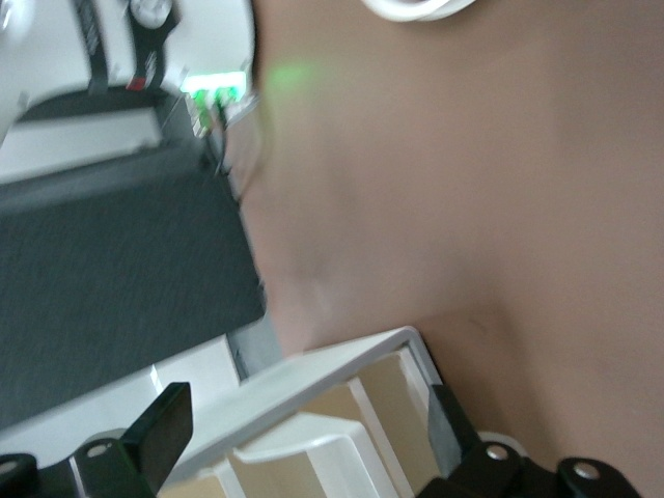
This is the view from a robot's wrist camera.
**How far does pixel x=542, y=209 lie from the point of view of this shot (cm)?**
26.6 cm

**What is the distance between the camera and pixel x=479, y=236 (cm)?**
31.5 cm

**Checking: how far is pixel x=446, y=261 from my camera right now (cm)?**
35.5 cm

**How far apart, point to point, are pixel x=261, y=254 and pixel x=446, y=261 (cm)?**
43.3 cm

